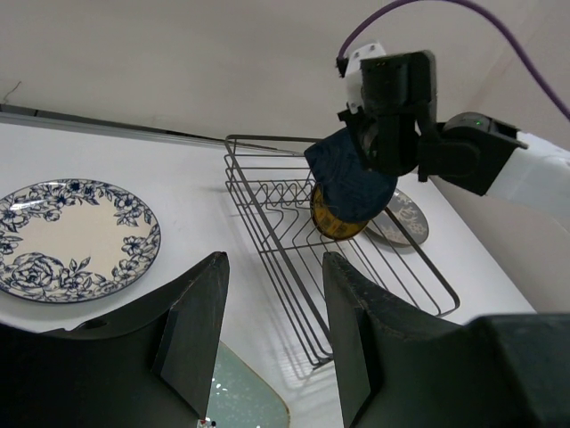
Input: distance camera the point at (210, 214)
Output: 61.9 cm
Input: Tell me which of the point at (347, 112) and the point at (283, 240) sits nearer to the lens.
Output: the point at (347, 112)
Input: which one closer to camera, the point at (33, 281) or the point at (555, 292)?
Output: the point at (33, 281)
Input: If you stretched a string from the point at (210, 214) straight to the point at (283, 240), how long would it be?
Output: 13.9 cm
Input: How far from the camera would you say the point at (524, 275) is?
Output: 84.9 cm
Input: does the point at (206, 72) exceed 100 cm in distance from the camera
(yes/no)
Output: no
